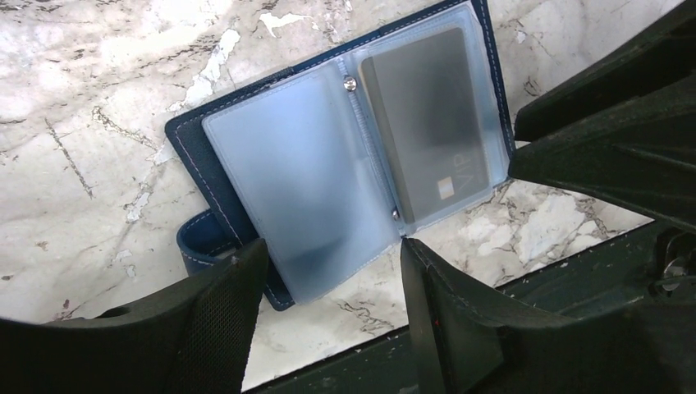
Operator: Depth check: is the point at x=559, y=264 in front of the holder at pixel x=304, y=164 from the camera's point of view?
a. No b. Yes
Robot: a. No
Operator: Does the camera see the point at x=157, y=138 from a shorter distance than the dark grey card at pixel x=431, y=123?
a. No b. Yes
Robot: b. Yes
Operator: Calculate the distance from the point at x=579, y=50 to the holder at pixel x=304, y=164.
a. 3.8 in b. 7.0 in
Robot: b. 7.0 in
